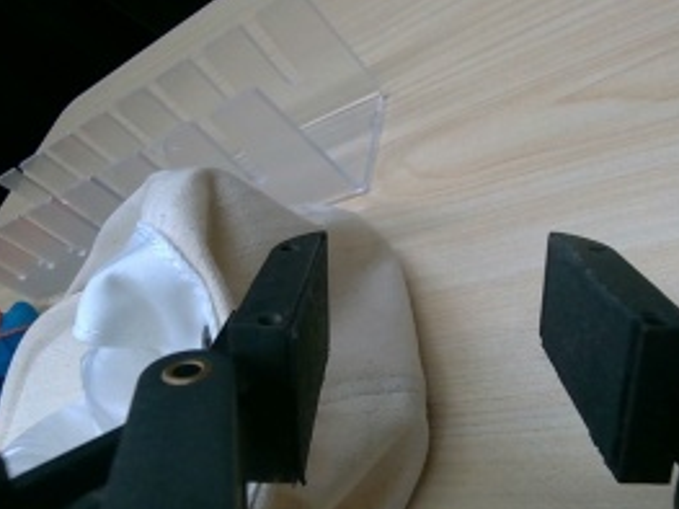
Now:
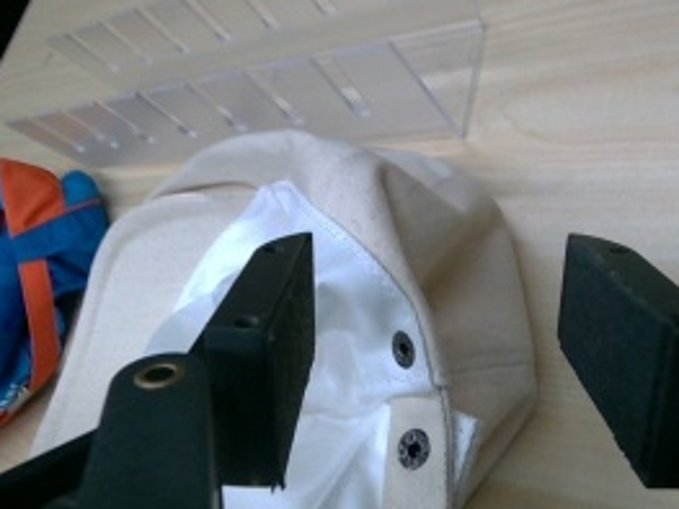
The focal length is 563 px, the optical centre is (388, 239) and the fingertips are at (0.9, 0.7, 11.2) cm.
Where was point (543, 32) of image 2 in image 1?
[435, 88]
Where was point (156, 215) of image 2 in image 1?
[67, 316]
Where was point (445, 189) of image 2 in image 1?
[312, 215]
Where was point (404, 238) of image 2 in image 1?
[223, 244]
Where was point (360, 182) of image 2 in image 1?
[178, 188]
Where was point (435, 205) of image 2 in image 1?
[275, 211]
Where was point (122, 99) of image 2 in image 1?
[41, 206]
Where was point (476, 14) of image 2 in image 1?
[376, 87]
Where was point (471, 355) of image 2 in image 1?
[337, 382]
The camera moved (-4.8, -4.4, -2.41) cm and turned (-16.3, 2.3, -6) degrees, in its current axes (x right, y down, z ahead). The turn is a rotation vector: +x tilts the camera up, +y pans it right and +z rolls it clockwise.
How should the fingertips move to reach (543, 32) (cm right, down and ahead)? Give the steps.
In image 1: (435, 88)
Lens distortion: small
With the camera's turn undone = (435, 88) rotated by (16.3, -2.3, 6) degrees = (443, -97)
Shift in y = -97 - 32 = -129 px
Pixels from centre = -97 - 239 = -336 px
Depth = (focal length * move down - pixels from centre * move ahead) / shift = (563 * (-4.4) - (-336) * (-2.41)) / (-129) = (-2477.2 - 809.76) / (-129) = -3286.96 / (-129) = 25.5 cm
Right of the camera = (x - centre x) * depth / focal length = (543 - 388) * 25.5 / 563 = 7.0 cm
Down from the camera = (y - centre y) * depth / focal length = (32 - 239) * 25.5 / 563 = -9.4 cm
From the fingertips = (right, down, depth) - fingertips = (7.0, -9.4, 25.5) - (0.9, 0.7, 11.2) = (6.1, -10.1, 14.3) cm
Would the fingertips close on that exact spot? no
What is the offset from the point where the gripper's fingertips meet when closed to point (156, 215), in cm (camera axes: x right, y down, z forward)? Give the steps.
In image 1: (67, 316)
Lens distortion: small
With the camera's turn undone = (67, 316) rotated by (16.3, -2.3, 6) degrees = (35, 118)
Shift in x = 35 - 156 = -121 px
Pixels from centre = 35 - 388 = -353 px
Depth = (focal length * move right - pixels from centre * move ahead) / shift = (563 * (-4.8) - (-353) * (-2.41)) / (-121) = (-2702.4 - 850.73) / (-121) = -3553.13 / (-121) = 29.4 cm
Right of the camera = (x - centre x) * depth / focal length = (156 - 388) * 29.4 / 563 = -12.1 cm
Down from the camera = (y - centre y) * depth / focal length = (215 - 239) * 29.4 / 563 = -1.3 cm
From the fingertips = (right, down, depth) - fingertips = (-12.1, -1.3, 29.4) - (0.9, 0.7, 11.2) = (-13.0, -2.0, 18.2) cm
Would the fingertips close on that exact spot? no
